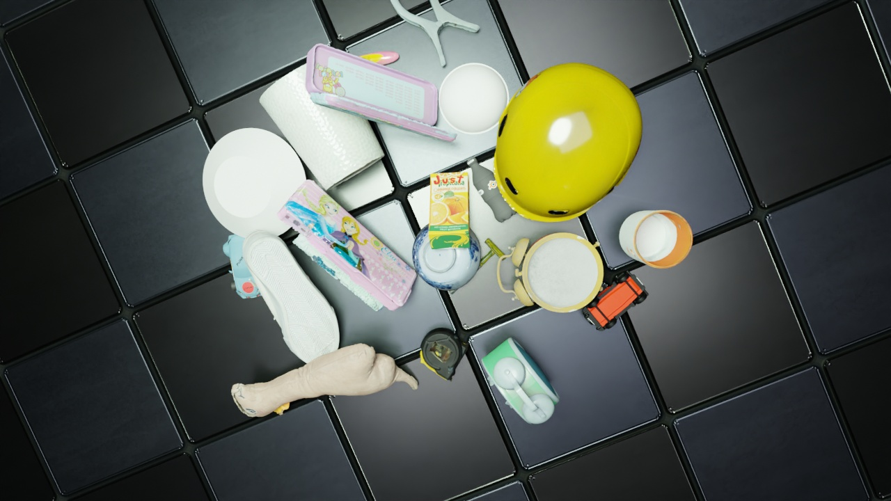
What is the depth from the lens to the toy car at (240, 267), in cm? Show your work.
Edge pixels: (230, 234), (248, 298)
Actual size across the view ≈ 10.7 cm
Apparent size = √((248 − 230)² + (298 − 234)²) = 66 px
Focal length ≈ 640 px
Distance = focal length × actual size ÷ apparent size = 640 × 10.7 ÷ 66 = 103.8 cm
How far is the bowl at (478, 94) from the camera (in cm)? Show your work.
Edge pixels: (438, 98), (509, 98)
Actual size across the view ≈ 10.9 cm
Apparent size = 509 − 438 = 71 px
Distance = focal length × actual size ÷ apparent size = 640 × 10.9 ÷ 71 = 98.3 cm
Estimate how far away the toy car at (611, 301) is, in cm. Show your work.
Edge pixels: (590, 323), (640, 281)
Actual size across the view ≈ 10.1 cm
Apparent size = √((640 − 590)² + (323 − 281)²) = 65 px
Distance = focal length × actual size ÷ apparent size = 640 × 10.1 ÷ 65 = 99.4 cm
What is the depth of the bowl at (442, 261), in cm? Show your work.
Edge pixels: (412, 257), (481, 257)
Actual size across the view ≈ 10.7 cm
Apparent size = 481 − 412 = 69 px
Distance = focal length × actual size ÷ apparent size = 640 × 10.7 ÷ 69 = 99.2 cm
